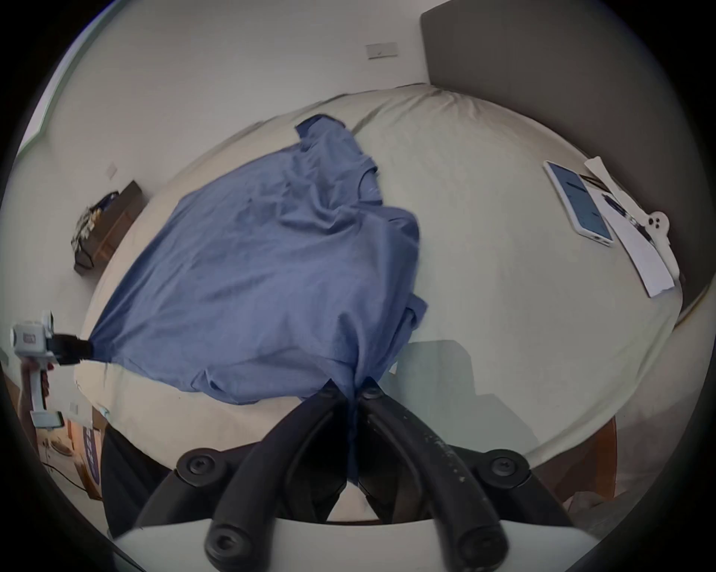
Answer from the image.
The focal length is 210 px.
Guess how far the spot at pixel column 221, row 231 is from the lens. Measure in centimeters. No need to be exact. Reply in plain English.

The distance from the camera to the spot at pixel column 221, row 231 is 27 cm.

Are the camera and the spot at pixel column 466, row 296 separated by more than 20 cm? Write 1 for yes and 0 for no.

0

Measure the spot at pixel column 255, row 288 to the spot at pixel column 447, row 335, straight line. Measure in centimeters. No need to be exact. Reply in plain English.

From the spot at pixel column 255, row 288 to the spot at pixel column 447, row 335 it is 18 cm.

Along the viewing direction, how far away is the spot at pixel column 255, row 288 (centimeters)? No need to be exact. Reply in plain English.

The spot at pixel column 255, row 288 lies at roughly 20 cm from the camera.

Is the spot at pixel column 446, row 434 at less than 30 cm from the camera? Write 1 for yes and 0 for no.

1

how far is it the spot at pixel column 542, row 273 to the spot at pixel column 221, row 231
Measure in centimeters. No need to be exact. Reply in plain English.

From the spot at pixel column 542, row 273 to the spot at pixel column 221, row 231 it is 40 cm.

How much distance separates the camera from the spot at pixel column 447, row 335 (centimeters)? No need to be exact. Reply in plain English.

From the viewpoint of this photo, the spot at pixel column 447, row 335 is 15 cm away.

